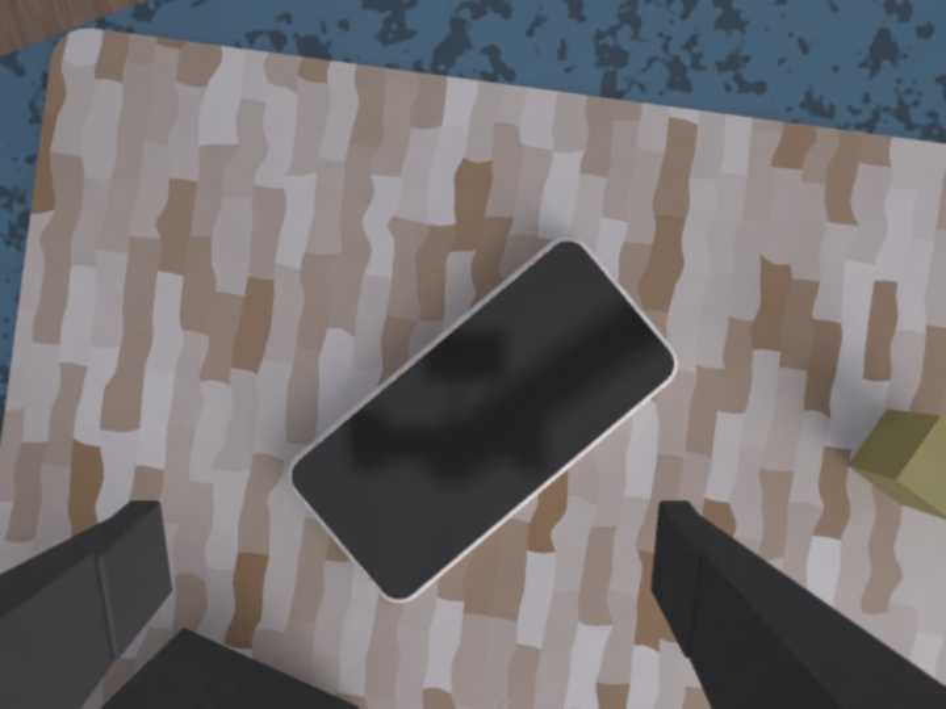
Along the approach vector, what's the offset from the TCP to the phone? 3.8 inches
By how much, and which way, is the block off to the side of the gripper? 6.4 inches right
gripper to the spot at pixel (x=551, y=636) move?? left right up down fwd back 1.7 inches right, then 3.6 inches down, then 3.3 inches forward
